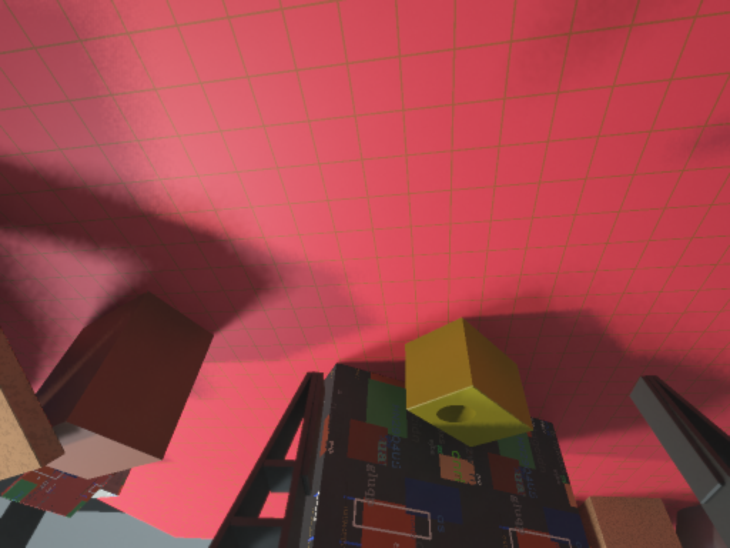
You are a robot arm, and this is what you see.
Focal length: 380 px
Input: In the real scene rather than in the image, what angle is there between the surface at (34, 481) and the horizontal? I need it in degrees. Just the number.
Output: 49
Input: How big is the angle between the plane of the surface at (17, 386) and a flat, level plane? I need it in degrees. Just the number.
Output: 90
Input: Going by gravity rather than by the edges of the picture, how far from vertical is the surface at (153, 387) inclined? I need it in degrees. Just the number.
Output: 0
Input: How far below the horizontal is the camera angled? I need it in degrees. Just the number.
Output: 45
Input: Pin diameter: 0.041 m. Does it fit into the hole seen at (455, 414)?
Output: No
